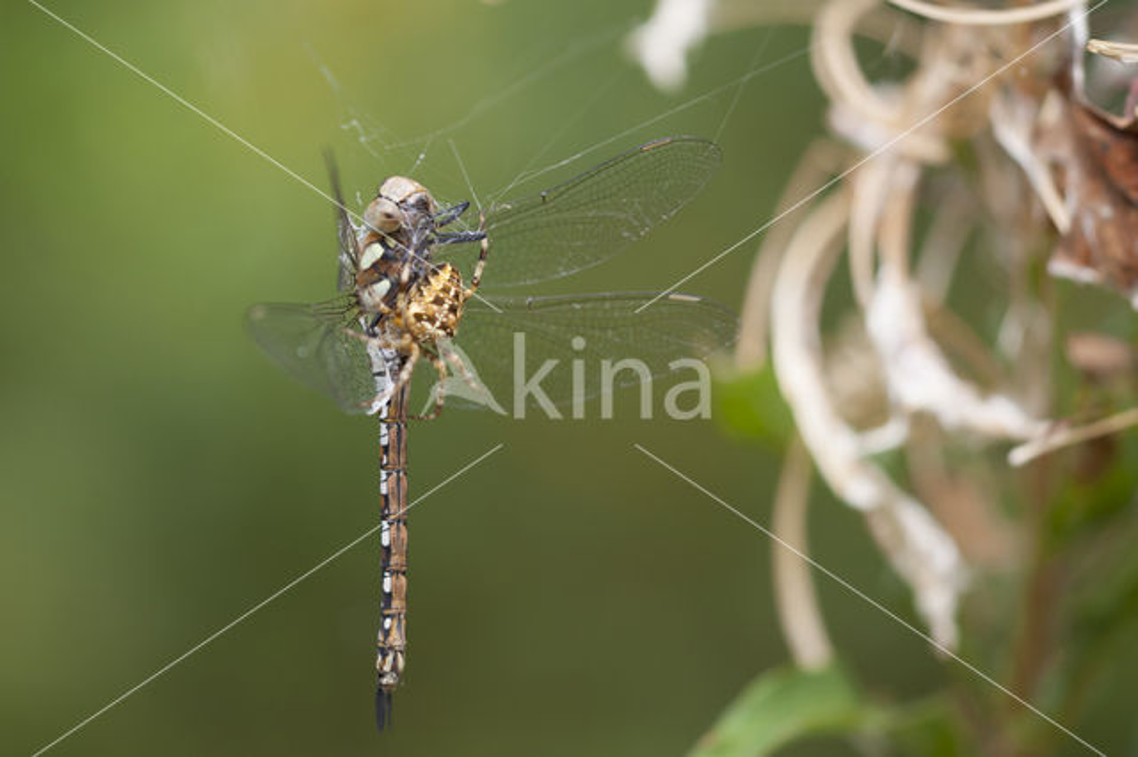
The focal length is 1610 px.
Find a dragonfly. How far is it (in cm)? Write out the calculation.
Location: (482, 329)
Opposite edges: (344, 409), (712, 143)
Span in pixels = sqrt((712 - 344)^2 + (409 - 143)^2) = 454 px
True span ≈ 5.2 cm
Distance = focal length * true span / span in pixels = 1610 * 5.2 / 454 = 18.4 cm
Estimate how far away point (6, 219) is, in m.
0.251
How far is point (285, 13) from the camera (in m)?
0.248
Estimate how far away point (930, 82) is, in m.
0.179
